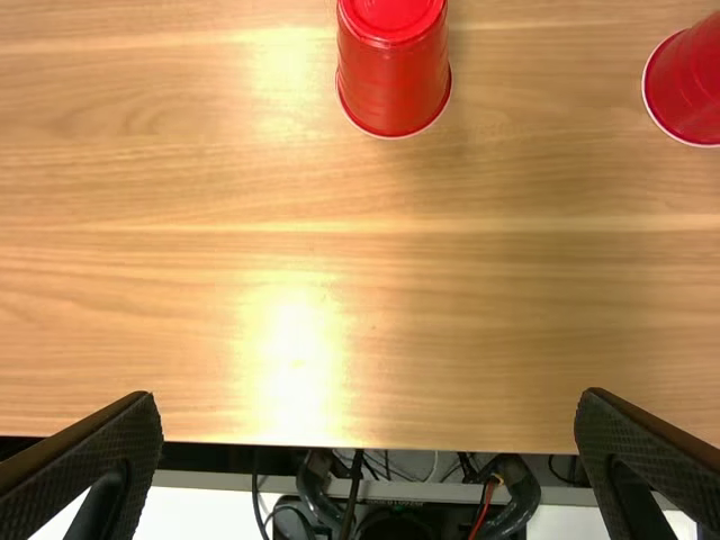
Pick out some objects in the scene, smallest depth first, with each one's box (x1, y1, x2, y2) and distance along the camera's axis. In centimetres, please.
- red plastic cup: [336, 0, 452, 138]; 28.1 cm
- red plastic cup: [642, 12, 720, 147]; 31.1 cm

